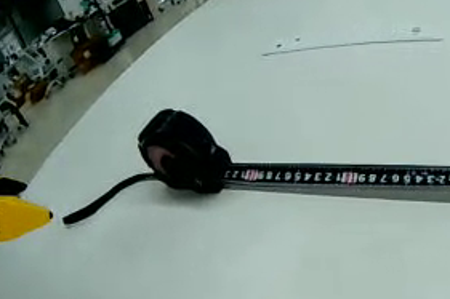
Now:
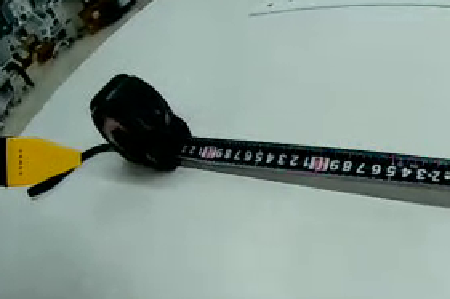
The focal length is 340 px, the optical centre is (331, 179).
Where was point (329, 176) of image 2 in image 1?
[358, 187]
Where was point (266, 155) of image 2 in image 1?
[304, 174]
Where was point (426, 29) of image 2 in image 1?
[421, 61]
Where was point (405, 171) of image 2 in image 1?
[418, 178]
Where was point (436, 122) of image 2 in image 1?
[437, 139]
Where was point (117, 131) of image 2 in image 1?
[167, 160]
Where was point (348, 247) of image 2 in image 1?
[380, 239]
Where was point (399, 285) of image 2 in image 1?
[424, 263]
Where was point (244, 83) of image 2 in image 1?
[269, 117]
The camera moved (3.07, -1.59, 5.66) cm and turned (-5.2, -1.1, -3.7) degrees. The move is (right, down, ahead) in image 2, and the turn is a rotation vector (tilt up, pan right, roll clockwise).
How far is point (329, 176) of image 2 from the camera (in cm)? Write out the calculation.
Match in image 1: (358, 187)
Lens distortion: small
With the camera's turn undone = (358, 187) rotated by (5.2, 1.1, 3.7) degrees = (365, 158)
Shift in x = 365 - 329 = 36 px
Pixels from centre = 365 - 331 = 34 px
Depth = (focal length * move right - pixels from centre * move ahead) / shift = (340 * 3.07 - 34 * 5.66) / 36 = (1043.8 - 192.44) / 36 = 851.36 / 36 = 23.6 cm
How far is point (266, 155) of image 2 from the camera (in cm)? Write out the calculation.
Match in image 1: (304, 174)
Lens distortion: small
With the camera's turn undone = (304, 174) rotated by (5.2, 1.1, 3.7) degrees = (312, 142)
Shift in x = 312 - 266 = 46 px
Pixels from centre = 312 - 331 = -19 px
Depth = (focal length * move right - pixels from centre * move ahead) / shift = (340 * 3.07 - (-19) * 5.66) / 46 = (1043.8 - (-107.54)) / 46 = 1151.34 / 46 = 25.0 cm
